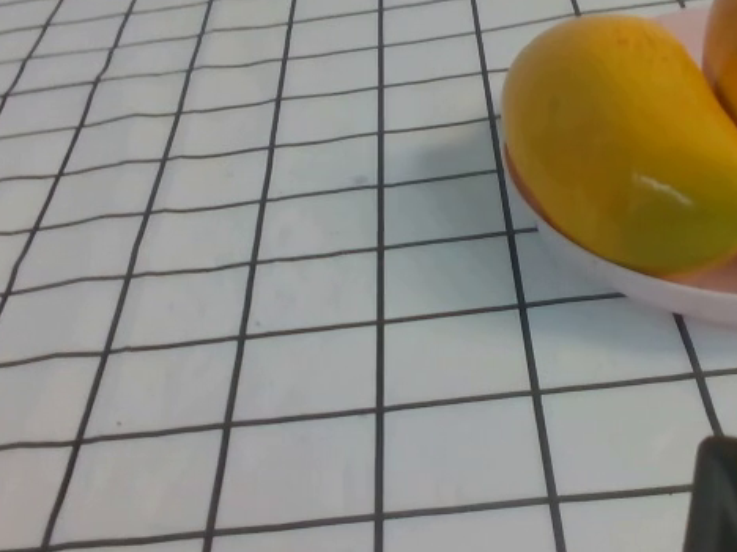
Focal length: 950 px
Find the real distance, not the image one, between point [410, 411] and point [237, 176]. 15.9 cm
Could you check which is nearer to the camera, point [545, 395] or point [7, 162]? point [545, 395]
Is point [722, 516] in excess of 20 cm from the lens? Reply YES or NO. NO
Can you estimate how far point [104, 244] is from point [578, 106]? 19.7 cm
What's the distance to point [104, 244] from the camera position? 38.5 cm
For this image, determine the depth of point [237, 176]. 40.6 cm
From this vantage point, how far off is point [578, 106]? 29.5 cm
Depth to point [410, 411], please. 28.9 cm
